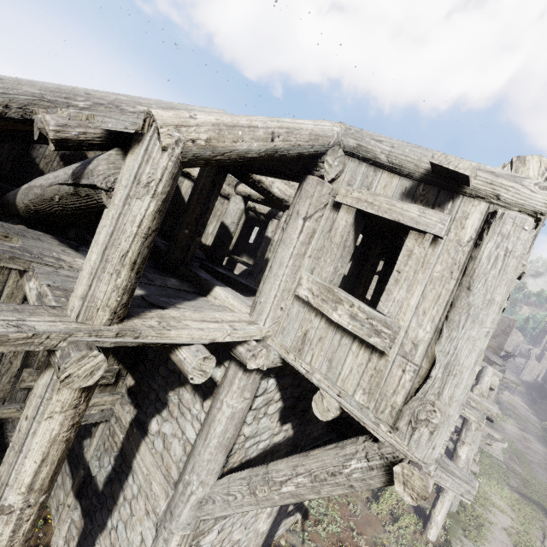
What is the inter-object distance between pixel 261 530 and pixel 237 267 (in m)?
7.83

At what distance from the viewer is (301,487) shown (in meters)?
3.05

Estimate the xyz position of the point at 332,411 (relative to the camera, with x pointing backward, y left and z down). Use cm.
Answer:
(-301, -64, 152)

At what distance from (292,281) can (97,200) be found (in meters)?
2.38

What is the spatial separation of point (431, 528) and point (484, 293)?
36.6 feet

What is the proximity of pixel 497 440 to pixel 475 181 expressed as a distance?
13704 mm

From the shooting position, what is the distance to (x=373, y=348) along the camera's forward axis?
2.99 m

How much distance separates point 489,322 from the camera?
7.99 ft

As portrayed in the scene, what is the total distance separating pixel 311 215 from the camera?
3.62 metres

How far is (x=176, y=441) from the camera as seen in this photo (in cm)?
431

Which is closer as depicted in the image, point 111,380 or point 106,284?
point 106,284

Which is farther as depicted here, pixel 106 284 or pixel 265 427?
pixel 265 427

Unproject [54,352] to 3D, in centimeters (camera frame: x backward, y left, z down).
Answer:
(-198, 159, 57)

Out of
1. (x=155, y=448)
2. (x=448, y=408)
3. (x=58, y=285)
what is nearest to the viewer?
(x=448, y=408)

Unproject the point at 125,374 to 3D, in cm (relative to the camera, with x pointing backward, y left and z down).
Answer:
(-539, 292, 200)

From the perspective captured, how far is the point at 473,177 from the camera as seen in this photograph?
259cm

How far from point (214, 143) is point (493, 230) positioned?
2.59 metres

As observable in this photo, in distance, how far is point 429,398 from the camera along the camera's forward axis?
2521 millimetres

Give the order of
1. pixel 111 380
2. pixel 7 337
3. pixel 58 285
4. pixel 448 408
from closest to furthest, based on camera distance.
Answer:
1. pixel 7 337
2. pixel 448 408
3. pixel 58 285
4. pixel 111 380

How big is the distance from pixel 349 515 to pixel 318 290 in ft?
30.9

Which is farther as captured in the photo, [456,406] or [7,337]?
[456,406]

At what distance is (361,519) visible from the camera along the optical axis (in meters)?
8.77

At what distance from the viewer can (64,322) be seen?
2043 millimetres
